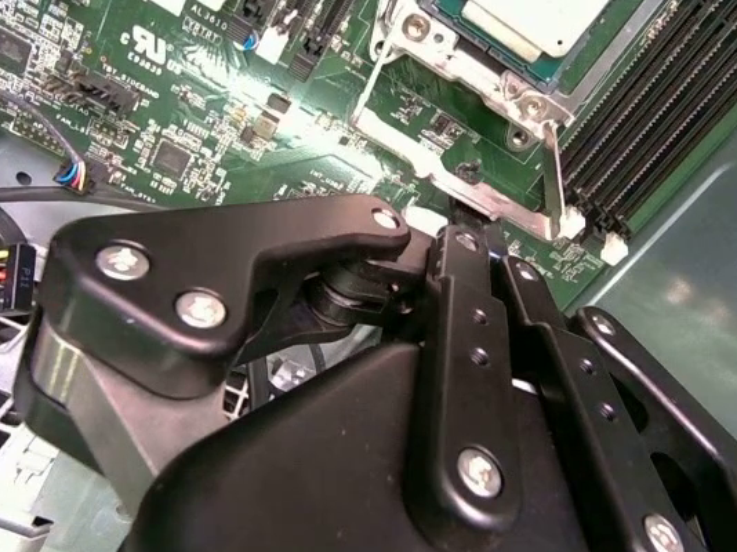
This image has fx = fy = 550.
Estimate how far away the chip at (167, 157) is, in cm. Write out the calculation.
True size ~ 1.2 cm
Edges: (156, 152), (187, 167)
Size in the image = sqrt((187 - 156)**2 + (167 - 152)**2) = 34 px
Distance from the camera = focal length * true size / size in the image = 550 * 1.2 / 34 = 19.4 cm
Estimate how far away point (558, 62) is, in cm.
17.5
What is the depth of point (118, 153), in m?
0.194
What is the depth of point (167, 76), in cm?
18.2
